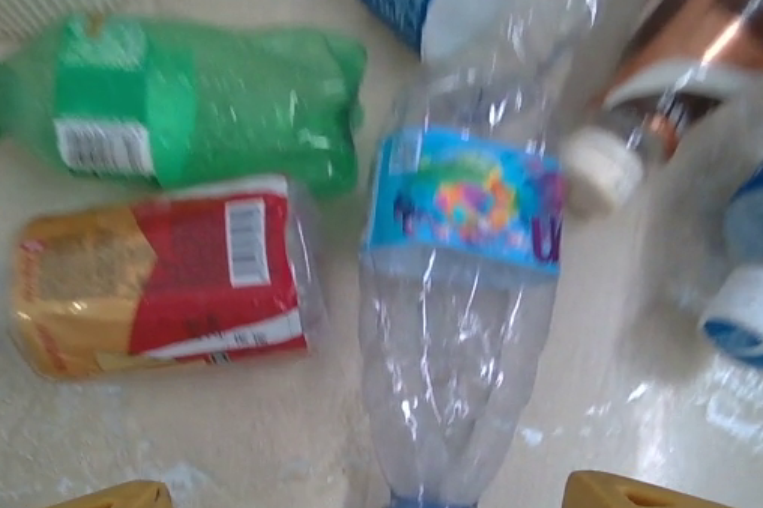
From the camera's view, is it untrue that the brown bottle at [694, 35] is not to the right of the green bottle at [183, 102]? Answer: Yes.
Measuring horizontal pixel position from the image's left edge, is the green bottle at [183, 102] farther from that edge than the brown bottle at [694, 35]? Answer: No.
